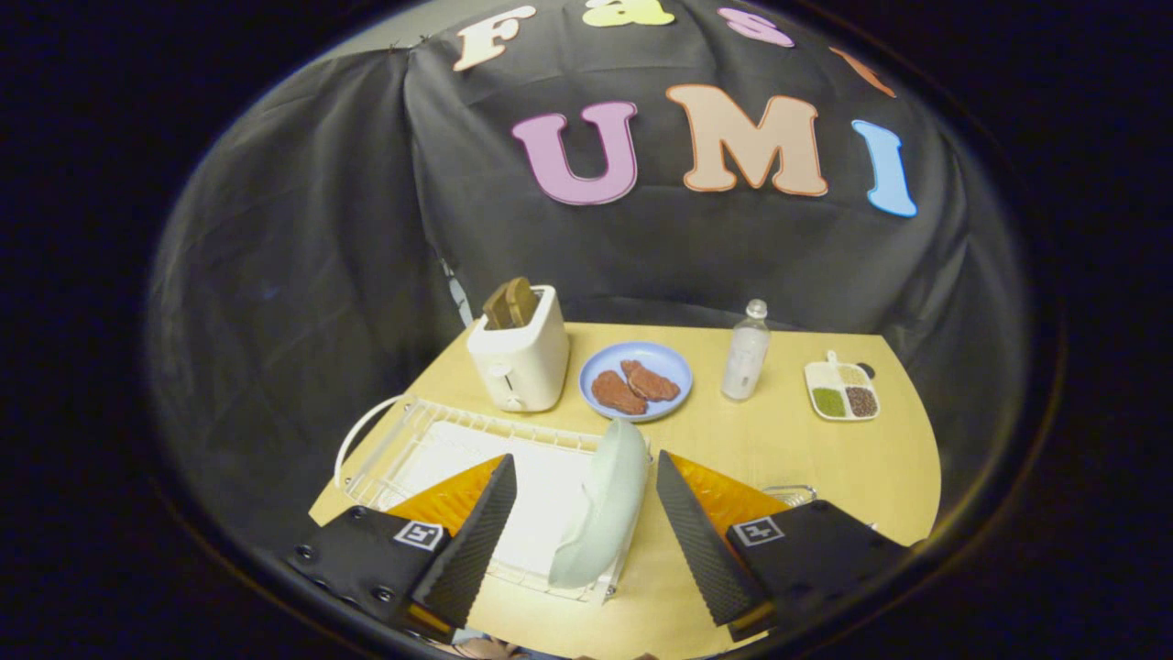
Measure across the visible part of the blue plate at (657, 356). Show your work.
True size ~ 20.2 cm
Opposite edges: (578, 382), (692, 382)
Size in pixels = 692 - 578 = 114 px
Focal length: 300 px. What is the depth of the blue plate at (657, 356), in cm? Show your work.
Distance from the camera = focal length * true size / size in pixels = 300 * 20.2 / 114 = 53.2 cm
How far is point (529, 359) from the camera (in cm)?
43.2
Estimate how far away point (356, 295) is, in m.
0.576
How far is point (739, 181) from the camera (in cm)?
50.5
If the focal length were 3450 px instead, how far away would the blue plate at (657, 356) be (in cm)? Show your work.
Distance from the camera = focal length * true size / size in pixels = 3450 * 20.2 / 114 = 611.3 cm
